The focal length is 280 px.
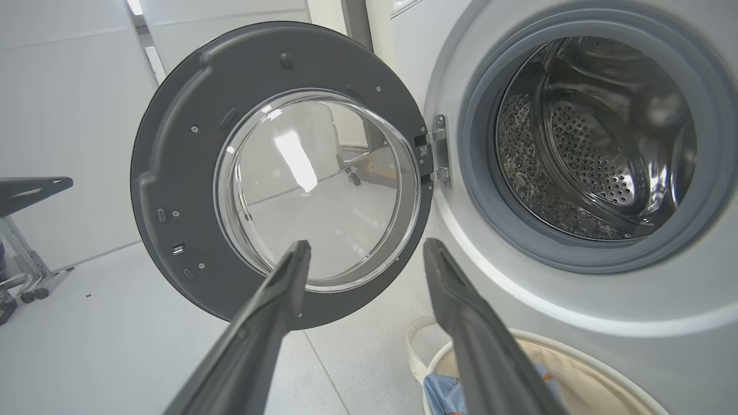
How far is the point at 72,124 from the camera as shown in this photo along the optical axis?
1.287m

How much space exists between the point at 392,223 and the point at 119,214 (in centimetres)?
167.6

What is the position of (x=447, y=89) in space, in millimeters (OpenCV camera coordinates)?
(142, -201, 487)

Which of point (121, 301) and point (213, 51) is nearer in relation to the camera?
point (213, 51)

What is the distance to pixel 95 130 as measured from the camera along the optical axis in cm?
133.4

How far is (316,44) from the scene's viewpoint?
37.8cm

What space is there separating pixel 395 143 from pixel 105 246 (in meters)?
1.830

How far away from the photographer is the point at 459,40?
1.428ft

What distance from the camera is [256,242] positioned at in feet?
1.255

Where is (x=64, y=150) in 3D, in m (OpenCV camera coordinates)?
(-1.453, -0.264, 1.301)

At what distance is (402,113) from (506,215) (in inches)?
9.93

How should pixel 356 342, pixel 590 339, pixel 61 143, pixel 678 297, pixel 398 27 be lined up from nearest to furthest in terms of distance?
1. pixel 678 297
2. pixel 590 339
3. pixel 398 27
4. pixel 356 342
5. pixel 61 143

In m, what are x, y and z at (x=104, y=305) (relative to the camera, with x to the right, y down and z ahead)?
(-1.127, 0.431, 1.176)

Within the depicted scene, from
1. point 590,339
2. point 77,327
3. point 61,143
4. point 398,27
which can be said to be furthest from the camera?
point 61,143

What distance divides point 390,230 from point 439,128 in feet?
0.699

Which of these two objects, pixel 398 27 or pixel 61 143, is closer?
pixel 398 27

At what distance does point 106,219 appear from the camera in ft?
4.824

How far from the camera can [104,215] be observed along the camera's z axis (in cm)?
145.9

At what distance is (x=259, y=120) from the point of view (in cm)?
37.0

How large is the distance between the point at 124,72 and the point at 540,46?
174.7cm

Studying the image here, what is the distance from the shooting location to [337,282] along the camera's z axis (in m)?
0.479

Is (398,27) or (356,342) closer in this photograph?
(398,27)

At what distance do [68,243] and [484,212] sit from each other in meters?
2.001
